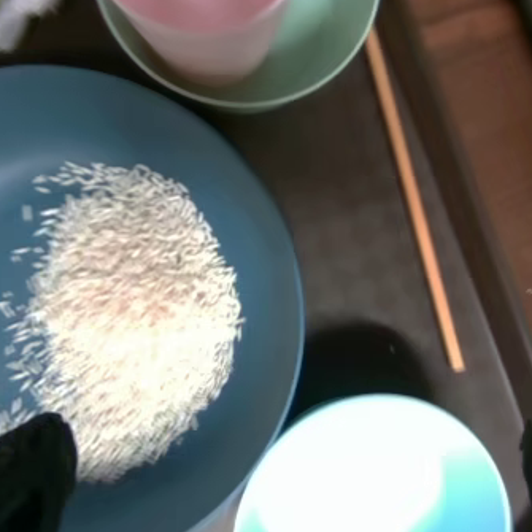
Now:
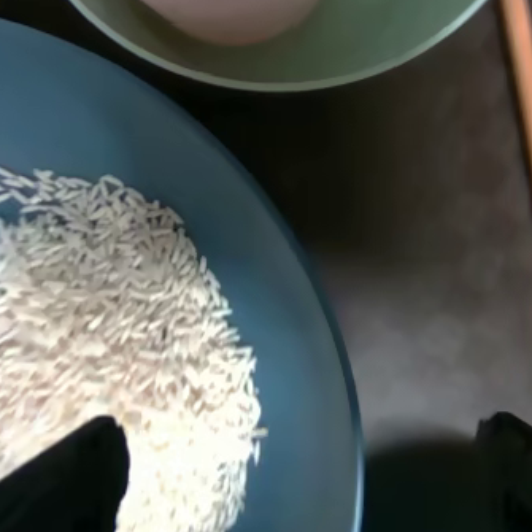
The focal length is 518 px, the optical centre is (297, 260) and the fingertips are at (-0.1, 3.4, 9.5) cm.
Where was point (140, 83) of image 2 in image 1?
[172, 103]
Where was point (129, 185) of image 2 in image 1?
[153, 169]
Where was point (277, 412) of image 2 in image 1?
[253, 305]
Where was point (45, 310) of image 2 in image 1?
[102, 248]
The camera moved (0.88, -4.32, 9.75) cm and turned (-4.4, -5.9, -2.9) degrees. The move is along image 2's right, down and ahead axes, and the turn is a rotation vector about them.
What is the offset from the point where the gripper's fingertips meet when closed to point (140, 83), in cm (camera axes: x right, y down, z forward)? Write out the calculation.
In image 1: (172, 103)
Lens distortion: small
Without the rotation = (172, 103) rotated by (4.4, 5.9, 2.9) degrees = (234, 57)
Parallax in x = 234 - 140 = 94 px
Pixels from centre = 234 - 297 = -63 px
Depth = (focal length × move right - pixels from centre × move ahead) / parallax = (518 × 0.88 - (-63) × 9.75) / 94 = (455.84 - (-614.25)) / 94 = 1070.09 / 94 = 11.4 cm
Right of the camera = (x - centre x) × depth / focal length = (140 - 297) × 11.4 / 518 = -3.5 cm
Down from the camera = (y - centre y) × depth / focal length = (83 - 260) × 11.4 / 518 = -3.9 cm
Offset = (right, down, depth) - fingertips = (-3.5, -3.9, 11.4) - (-0.1, 3.4, 9.5) = (-3.4, -7.3, 1.9) cm
Between the fingers? no
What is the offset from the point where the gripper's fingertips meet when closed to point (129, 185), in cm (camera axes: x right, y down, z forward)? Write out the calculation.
In image 1: (153, 169)
Lens distortion: small
Without the rotation = (153, 169) rotated by (4.4, 5.9, 2.9) degrees = (213, 124)
Parallax in x = 213 - 129 = 84 px
Pixels from centre = 213 - 297 = -84 px
Depth = (focal length × move right - pixels from centre × move ahead) / parallax = (518 × 0.88 - (-84) × 9.75) / 84 = (455.84 - (-819)) / 84 = 1274.84 / 84 = 15.2 cm
Right of the camera = (x - centre x) × depth / focal length = (129 - 297) × 15.2 / 518 = -4.9 cm
Down from the camera = (y - centre y) × depth / focal length = (185 - 260) × 15.2 / 518 = -2.2 cm
Offset = (right, down, depth) - fingertips = (-4.9, -2.2, 15.2) - (-0.1, 3.4, 9.5) = (-4.8, -5.6, 5.7) cm
Between the fingers? no
